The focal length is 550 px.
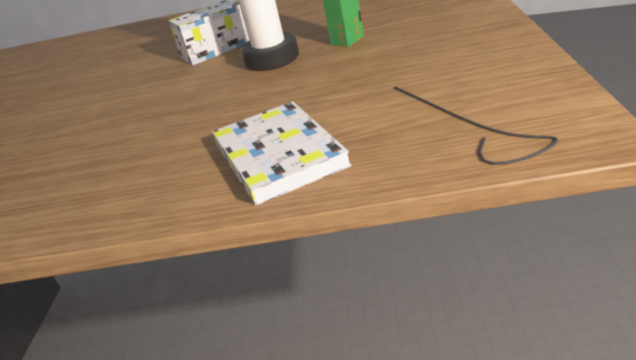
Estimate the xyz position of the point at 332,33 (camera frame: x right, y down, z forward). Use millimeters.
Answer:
(26, -262, 984)

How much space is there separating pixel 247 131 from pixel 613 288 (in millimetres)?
1231

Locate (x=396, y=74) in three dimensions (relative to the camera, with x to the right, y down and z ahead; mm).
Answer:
(120, -161, 842)

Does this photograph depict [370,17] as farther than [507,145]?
Yes

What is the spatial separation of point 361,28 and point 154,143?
432 millimetres

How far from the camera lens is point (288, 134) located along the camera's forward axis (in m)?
0.705

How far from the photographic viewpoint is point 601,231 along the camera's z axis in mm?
1684

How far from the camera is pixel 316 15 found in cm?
117.1

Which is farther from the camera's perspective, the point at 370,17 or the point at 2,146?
the point at 370,17

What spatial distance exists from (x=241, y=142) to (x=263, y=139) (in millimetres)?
30

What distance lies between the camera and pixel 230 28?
107.1 cm

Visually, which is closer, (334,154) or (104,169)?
(334,154)

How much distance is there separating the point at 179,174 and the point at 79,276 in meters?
1.506

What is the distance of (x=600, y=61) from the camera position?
102.45 inches

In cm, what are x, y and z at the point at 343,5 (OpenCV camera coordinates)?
(4.4, -29.9, 94.4)

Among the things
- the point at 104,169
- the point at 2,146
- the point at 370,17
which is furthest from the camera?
the point at 370,17

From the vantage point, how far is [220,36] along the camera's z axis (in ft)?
3.498

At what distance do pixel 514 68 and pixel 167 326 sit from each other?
133.8 centimetres

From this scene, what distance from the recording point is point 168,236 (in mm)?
607

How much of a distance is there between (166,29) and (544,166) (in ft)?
3.296

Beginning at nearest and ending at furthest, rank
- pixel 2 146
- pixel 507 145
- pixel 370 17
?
pixel 507 145
pixel 2 146
pixel 370 17

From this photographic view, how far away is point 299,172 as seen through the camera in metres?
0.630

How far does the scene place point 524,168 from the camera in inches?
22.94
